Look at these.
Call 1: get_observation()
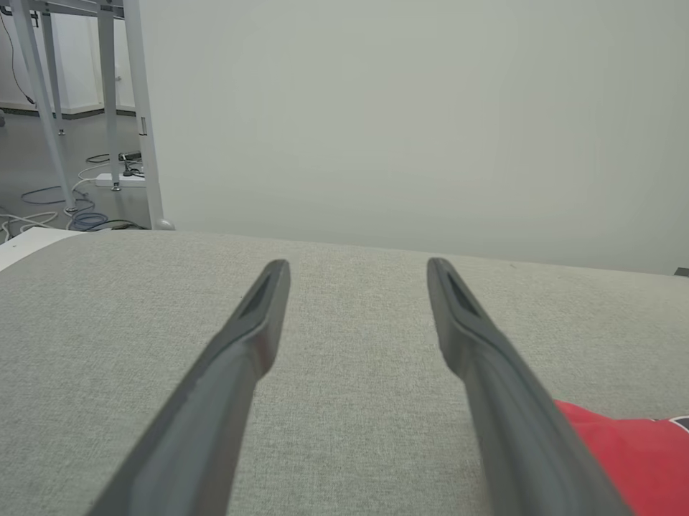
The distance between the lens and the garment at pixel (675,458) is 21 cm.
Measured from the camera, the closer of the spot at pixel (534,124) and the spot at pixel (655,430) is the spot at pixel (655,430).
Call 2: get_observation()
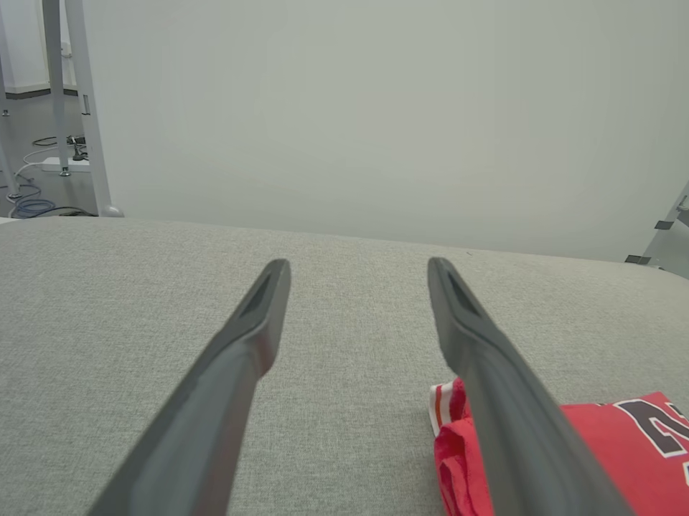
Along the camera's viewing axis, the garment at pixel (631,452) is 21 cm out.
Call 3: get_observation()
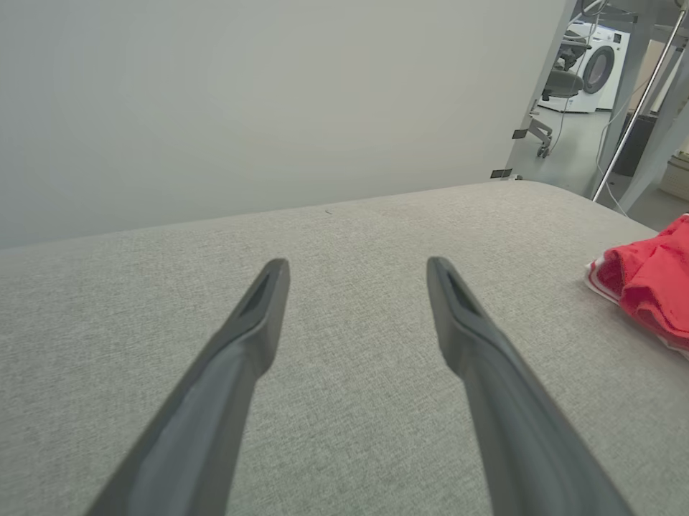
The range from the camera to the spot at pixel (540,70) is 67 cm.
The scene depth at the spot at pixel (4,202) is 44 cm.
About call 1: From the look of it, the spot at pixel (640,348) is 35 cm from the camera.
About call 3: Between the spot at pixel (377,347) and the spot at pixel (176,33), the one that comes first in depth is the spot at pixel (377,347).
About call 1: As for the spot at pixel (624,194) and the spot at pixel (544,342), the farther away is the spot at pixel (624,194).
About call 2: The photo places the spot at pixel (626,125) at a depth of 62 cm.
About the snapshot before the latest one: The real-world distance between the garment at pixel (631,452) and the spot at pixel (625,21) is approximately 66 cm.
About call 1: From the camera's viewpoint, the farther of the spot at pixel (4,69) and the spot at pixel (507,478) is the spot at pixel (4,69).
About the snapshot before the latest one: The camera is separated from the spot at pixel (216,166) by 66 cm.
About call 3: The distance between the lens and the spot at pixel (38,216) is 47 cm.
